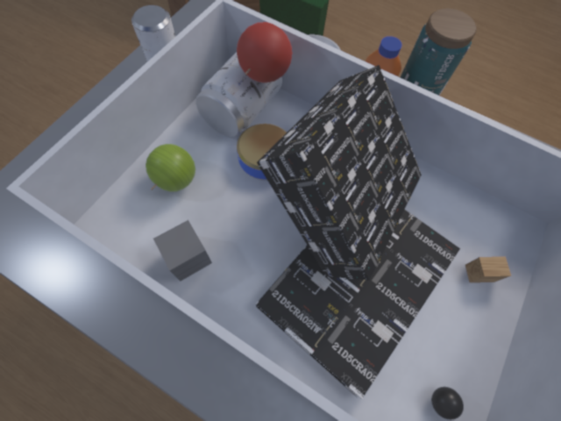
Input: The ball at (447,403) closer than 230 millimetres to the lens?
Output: no
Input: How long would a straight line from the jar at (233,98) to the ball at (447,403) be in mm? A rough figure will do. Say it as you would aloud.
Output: four hundred sixty-four millimetres
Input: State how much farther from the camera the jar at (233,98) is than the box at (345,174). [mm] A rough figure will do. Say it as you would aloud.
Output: one hundred thirty-two millimetres
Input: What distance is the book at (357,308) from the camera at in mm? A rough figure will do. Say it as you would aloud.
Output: four hundred thirty-three millimetres
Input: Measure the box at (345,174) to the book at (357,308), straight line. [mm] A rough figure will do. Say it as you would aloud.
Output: one hundred seventy-seven millimetres
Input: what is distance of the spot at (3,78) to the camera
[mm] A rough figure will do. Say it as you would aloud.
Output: one thousand seven hundred thirty-nine millimetres
